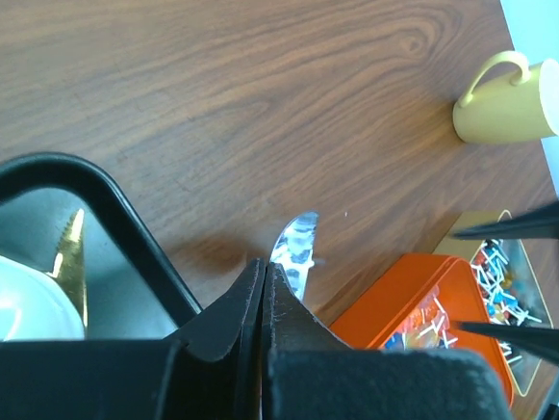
<question>camera to the point at (292,73) longer than camera to the black tray at (134,219)?</question>
<answer>Yep</answer>
<question>camera to the point at (51,263) longer than camera to the point at (478,157)?</question>
<answer>Nope</answer>
<question>How far is the point at (165,235) from where the picture was taken? I need it in millimeters. Roughly is fine. Digits only.</question>
<answer>256</answer>
<question>Range to the point at (114,144)? I need it in millimeters. Roughly is fine. Digits only.</question>
<answer>241</answer>
<question>Please compute the straight-line distance between the black tray at (134,219) and the point at (51,263). I need it in millimeters. Roughly is fine. Digits only.</question>
<answer>53</answer>
<question>Depth of the point at (478,324) from the viewer? I need it in millimeters. Roughly is fine. Digits only.</question>
<answer>246</answer>
